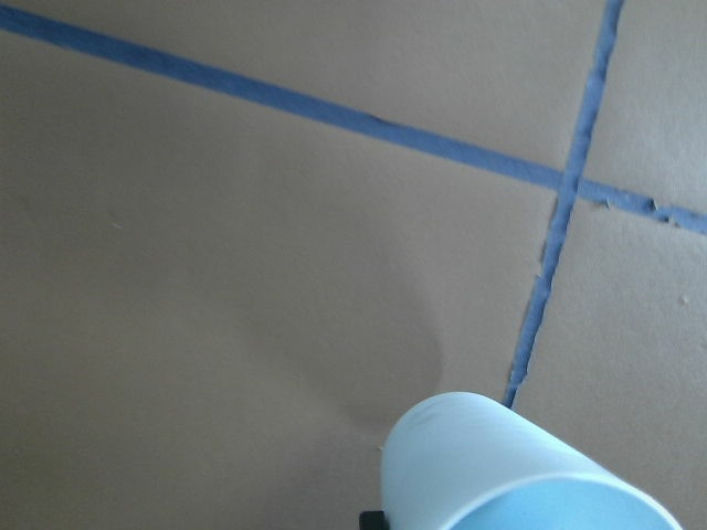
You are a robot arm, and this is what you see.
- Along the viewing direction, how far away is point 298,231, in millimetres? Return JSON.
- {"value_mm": 232}
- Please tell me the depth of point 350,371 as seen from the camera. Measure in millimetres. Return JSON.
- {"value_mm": 241}
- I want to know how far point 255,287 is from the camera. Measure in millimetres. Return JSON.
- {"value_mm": 230}
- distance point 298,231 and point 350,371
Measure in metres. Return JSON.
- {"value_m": 0.070}
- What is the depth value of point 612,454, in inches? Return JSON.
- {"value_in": 10.5}
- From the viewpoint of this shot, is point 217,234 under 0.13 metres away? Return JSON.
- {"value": false}
